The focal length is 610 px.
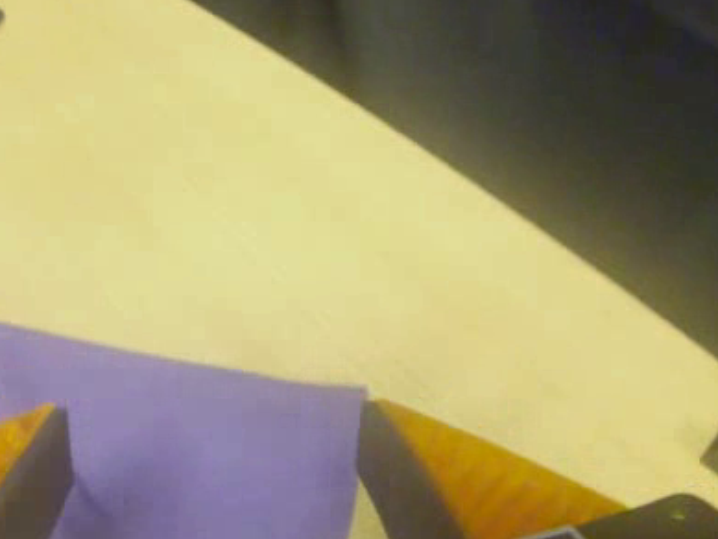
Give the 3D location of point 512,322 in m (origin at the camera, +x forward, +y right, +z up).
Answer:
(0.241, 0.064, -0.026)

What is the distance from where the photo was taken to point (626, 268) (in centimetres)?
57.5

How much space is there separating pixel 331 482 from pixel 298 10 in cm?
58.6

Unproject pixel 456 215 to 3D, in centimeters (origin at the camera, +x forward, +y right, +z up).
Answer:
(27.2, 4.6, 2.7)

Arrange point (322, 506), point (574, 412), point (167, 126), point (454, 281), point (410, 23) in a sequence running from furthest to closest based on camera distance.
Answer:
point (410, 23) → point (167, 126) → point (454, 281) → point (574, 412) → point (322, 506)

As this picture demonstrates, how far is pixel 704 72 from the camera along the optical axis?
40.8 centimetres

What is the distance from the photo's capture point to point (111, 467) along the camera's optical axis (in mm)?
186

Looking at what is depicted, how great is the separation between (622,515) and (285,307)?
16.8cm

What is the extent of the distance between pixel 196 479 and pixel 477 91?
1.619 ft

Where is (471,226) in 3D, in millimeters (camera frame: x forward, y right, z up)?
(269, 52, 21)

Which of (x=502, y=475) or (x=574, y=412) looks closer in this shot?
(x=502, y=475)

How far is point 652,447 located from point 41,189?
309 millimetres

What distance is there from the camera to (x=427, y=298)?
0.24m

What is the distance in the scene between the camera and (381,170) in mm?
286

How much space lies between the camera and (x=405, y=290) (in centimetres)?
24.6

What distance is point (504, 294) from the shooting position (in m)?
0.25

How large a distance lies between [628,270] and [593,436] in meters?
0.41

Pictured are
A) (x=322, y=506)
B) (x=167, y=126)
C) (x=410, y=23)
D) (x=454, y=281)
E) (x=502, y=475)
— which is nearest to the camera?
(x=502, y=475)

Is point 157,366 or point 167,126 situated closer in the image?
point 157,366

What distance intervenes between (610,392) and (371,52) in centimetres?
49.3

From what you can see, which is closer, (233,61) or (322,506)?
(322,506)

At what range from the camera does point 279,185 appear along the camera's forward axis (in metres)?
0.28

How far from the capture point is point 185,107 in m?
0.30
